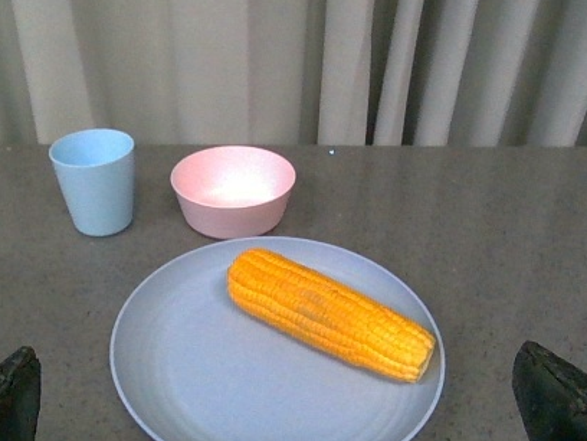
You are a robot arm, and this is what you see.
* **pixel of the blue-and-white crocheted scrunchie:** blue-and-white crocheted scrunchie not found
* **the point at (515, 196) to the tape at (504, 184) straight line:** not in frame
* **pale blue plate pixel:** (200, 389)
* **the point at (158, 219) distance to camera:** 57 cm
